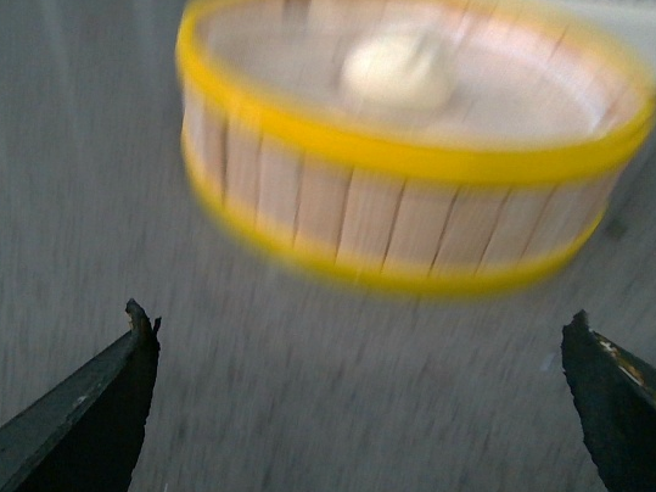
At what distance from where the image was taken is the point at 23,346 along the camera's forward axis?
0.512 feet

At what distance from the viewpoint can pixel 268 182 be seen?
0.176 meters

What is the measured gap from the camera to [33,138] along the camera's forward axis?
0.251m

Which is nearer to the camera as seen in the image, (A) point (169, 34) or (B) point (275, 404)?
(B) point (275, 404)

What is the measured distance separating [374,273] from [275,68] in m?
0.158

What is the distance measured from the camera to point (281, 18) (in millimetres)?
295

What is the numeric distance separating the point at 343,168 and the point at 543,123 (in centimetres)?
15.6

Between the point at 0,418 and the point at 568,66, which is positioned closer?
the point at 0,418

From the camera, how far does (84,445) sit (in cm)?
7.2

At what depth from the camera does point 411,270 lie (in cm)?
17.8

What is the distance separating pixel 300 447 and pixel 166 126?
203mm

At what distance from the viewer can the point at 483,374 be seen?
0.557 ft

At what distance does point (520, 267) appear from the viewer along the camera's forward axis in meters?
0.186

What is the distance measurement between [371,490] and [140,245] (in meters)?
0.129

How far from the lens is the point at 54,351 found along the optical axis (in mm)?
156

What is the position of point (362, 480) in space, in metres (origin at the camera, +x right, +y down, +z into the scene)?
(0.010, 0.066, 0.138)

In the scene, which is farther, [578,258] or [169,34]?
[169,34]

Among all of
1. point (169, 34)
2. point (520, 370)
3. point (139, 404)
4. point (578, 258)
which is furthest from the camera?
point (169, 34)

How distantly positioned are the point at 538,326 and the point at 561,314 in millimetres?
14

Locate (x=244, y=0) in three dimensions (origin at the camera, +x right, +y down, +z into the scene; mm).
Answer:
(-46, -135, 262)

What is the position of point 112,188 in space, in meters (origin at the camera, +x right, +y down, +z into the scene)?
(-0.102, -0.027, 0.226)

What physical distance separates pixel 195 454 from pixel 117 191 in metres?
0.135

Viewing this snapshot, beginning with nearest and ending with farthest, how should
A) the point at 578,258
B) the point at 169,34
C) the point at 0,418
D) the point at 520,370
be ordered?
the point at 0,418 < the point at 520,370 < the point at 578,258 < the point at 169,34
